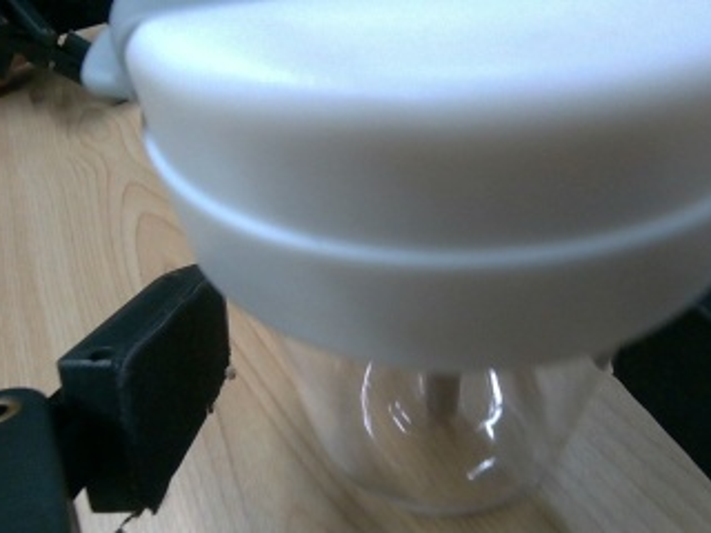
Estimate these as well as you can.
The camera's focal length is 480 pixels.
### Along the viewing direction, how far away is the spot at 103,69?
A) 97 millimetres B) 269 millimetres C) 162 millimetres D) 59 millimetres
B)

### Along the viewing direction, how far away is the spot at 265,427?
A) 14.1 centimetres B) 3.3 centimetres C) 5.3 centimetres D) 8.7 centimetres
A)

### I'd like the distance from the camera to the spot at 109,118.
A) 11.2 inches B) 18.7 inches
A)

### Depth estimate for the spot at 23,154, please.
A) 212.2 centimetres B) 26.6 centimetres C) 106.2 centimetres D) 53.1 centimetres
B)

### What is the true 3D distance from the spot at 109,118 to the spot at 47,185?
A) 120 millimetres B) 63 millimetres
B)

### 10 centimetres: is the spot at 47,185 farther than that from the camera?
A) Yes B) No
A)

